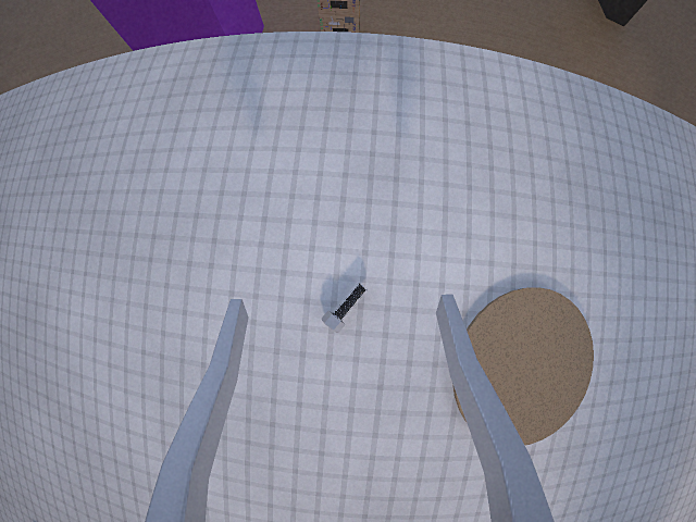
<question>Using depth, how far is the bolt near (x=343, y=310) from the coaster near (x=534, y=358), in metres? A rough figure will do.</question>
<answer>0.10 metres</answer>
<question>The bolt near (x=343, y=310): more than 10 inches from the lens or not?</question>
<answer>no</answer>
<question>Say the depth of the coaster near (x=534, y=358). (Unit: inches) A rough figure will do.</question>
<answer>6 inches</answer>
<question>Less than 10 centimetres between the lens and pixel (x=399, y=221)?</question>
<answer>no</answer>
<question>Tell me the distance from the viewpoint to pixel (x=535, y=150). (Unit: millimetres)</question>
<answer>175 millimetres</answer>
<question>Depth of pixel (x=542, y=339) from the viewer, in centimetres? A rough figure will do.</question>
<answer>16 centimetres</answer>
